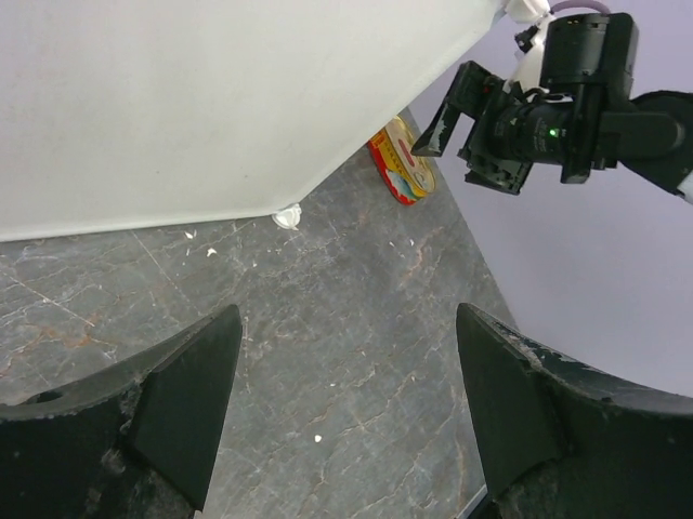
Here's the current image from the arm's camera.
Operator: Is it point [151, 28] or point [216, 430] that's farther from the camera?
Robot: point [151, 28]
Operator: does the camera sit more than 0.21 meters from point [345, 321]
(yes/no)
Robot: yes
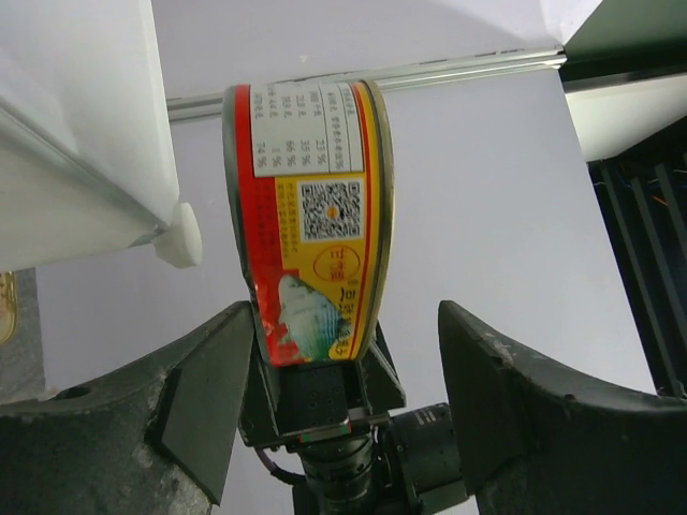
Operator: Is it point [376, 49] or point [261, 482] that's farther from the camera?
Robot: point [376, 49]
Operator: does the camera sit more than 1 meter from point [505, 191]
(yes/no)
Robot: no
